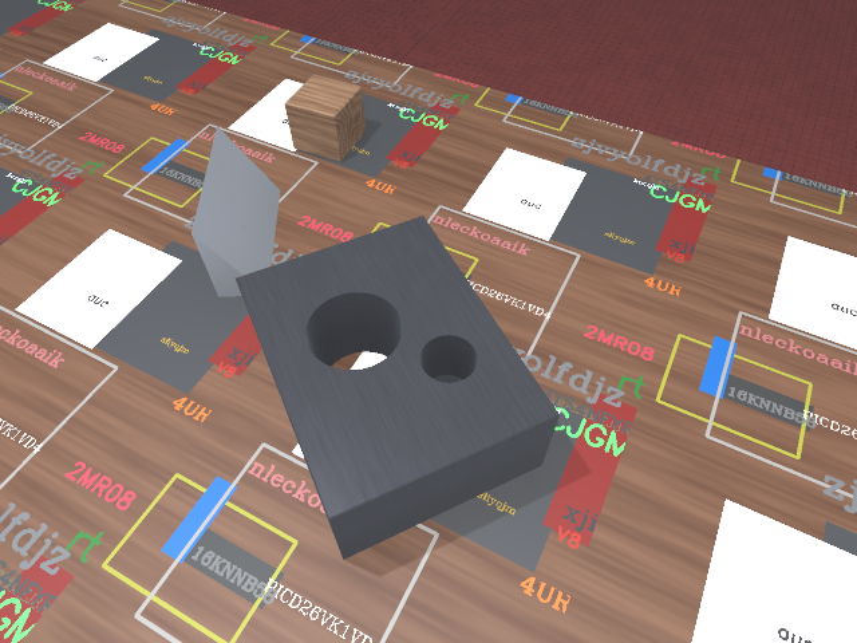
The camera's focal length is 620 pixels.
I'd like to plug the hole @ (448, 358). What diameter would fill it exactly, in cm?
2.3
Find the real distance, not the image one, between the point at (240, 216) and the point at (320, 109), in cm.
8.8
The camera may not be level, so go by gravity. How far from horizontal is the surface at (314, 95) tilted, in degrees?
0
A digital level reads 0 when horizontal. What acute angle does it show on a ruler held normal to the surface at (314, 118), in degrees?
1
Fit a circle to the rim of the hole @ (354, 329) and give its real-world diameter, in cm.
4.0
